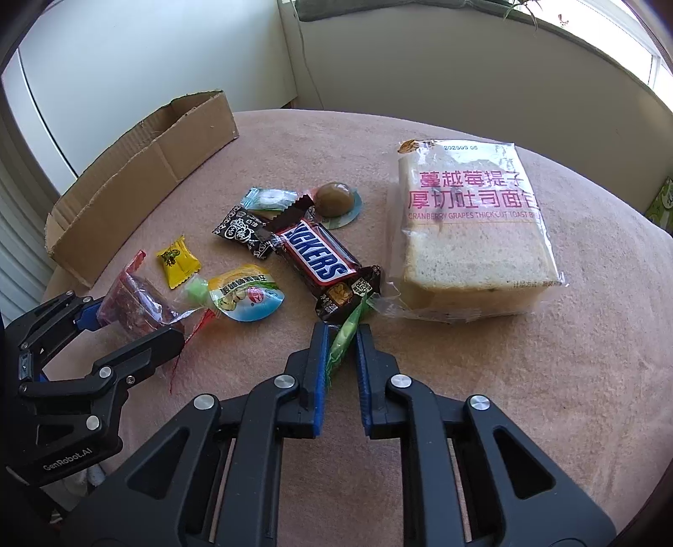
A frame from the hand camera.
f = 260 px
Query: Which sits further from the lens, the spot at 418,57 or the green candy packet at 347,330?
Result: The spot at 418,57 is farther.
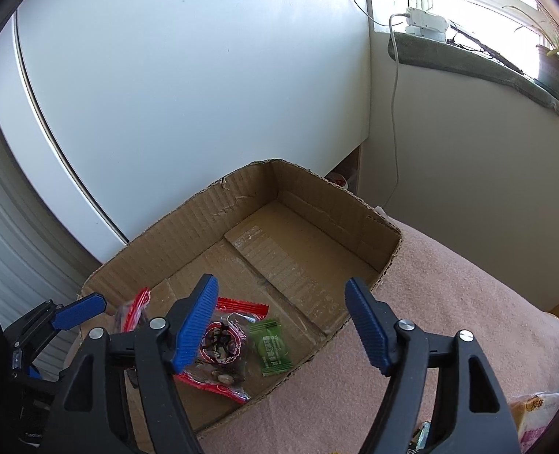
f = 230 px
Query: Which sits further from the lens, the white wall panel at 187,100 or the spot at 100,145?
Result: The white wall panel at 187,100 is farther.
